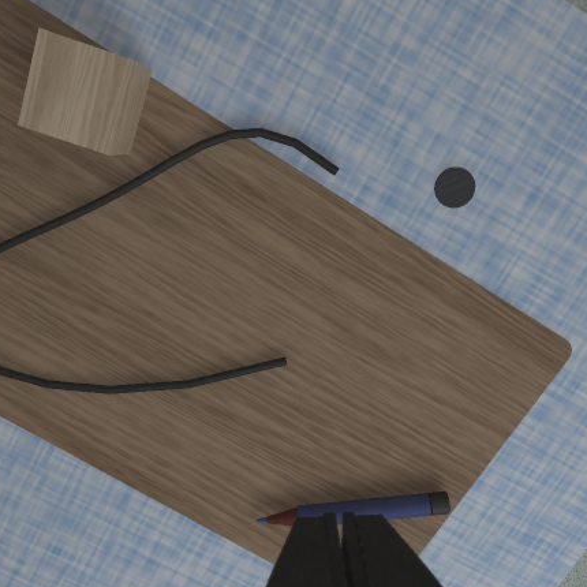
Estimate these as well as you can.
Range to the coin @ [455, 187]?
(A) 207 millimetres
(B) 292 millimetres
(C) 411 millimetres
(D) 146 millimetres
(C) 411 millimetres
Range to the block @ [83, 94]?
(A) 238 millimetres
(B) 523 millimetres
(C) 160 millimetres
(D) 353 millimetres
(D) 353 millimetres
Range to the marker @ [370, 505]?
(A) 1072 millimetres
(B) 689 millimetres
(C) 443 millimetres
(C) 443 millimetres
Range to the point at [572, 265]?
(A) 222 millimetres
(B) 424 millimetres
(B) 424 millimetres
